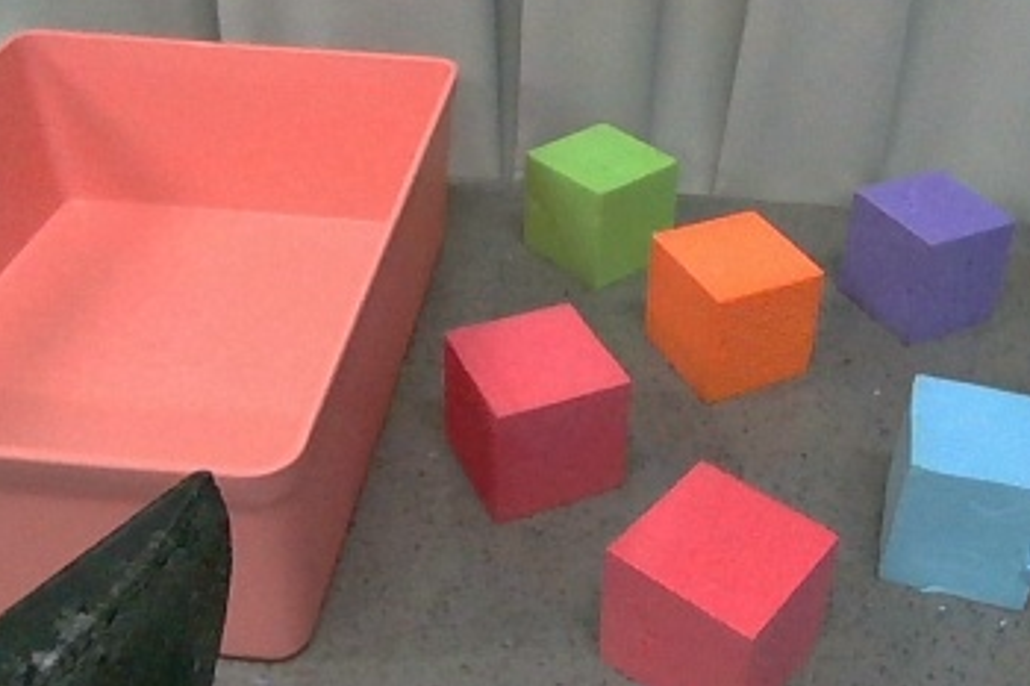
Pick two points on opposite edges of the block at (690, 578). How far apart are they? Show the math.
Actual size ≈ 8.2 cm
Endpoints: (621, 534), (807, 654)
Apparent size = √((807 - 621)² + (654 - 534)²) = 221 px
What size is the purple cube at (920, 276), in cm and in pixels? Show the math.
Actual size ≈ 9.3 cm
Endpoints: (908, 340), (941, 176)
Apparent size = √((941 - 908)² + (340 - 176)²) = 167 px
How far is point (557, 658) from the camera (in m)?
0.432
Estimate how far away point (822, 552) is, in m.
0.406
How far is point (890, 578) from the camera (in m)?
0.472
